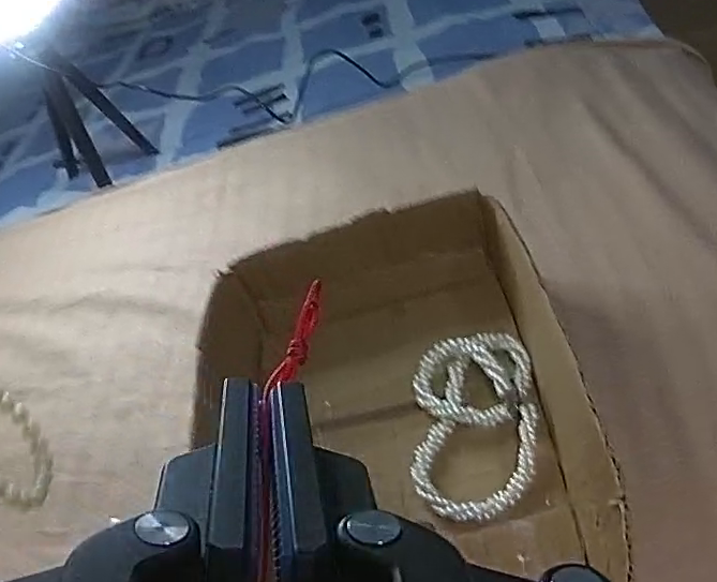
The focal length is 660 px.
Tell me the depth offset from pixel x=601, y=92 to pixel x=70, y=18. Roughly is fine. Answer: 564 millimetres.
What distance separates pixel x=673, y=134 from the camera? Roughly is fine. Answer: 448 millimetres.
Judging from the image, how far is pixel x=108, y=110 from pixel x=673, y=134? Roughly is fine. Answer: 558 millimetres.
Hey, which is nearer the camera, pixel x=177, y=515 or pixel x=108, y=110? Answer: Pixel x=177, y=515.
